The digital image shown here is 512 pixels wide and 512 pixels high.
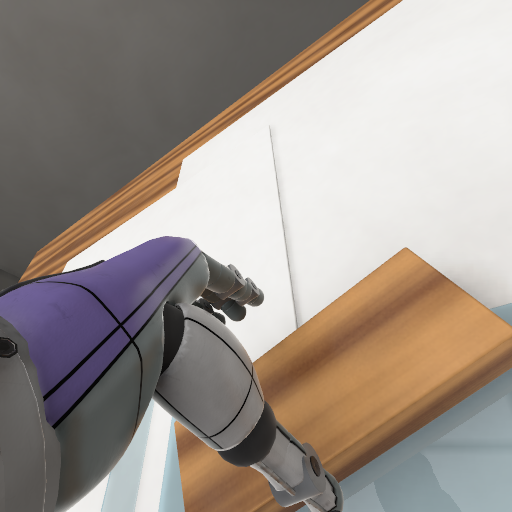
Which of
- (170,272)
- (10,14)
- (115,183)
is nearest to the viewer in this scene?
(170,272)

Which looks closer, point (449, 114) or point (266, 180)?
point (449, 114)

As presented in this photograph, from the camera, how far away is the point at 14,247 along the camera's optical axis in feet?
6.29

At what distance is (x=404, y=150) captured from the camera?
0.34m

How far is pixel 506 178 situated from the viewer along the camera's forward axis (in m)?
0.25

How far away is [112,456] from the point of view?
0.202 feet

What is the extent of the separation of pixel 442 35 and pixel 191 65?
3.423ft

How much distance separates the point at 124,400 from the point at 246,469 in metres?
0.16

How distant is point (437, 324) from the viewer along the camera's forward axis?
0.563 ft

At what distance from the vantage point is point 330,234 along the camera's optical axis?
33.1cm

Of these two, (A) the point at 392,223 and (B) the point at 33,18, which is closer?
(A) the point at 392,223

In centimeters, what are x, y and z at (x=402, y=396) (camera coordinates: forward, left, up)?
(16.2, -7.8, -7.5)

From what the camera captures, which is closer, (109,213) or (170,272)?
(170,272)

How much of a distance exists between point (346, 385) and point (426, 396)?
42 millimetres

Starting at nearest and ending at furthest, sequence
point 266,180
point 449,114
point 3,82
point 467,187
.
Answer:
1. point 467,187
2. point 449,114
3. point 266,180
4. point 3,82

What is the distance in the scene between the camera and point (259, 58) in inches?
46.99

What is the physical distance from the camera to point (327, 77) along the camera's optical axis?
21.53 inches

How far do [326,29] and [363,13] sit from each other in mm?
616

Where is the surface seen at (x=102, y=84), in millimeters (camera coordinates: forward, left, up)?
(1244, 629, 702)

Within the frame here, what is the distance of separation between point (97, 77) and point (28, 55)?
0.24m

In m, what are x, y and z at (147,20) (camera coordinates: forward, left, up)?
(1.094, 0.391, 0.849)

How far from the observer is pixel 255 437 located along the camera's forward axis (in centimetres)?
9.6

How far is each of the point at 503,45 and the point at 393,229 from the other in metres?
0.26
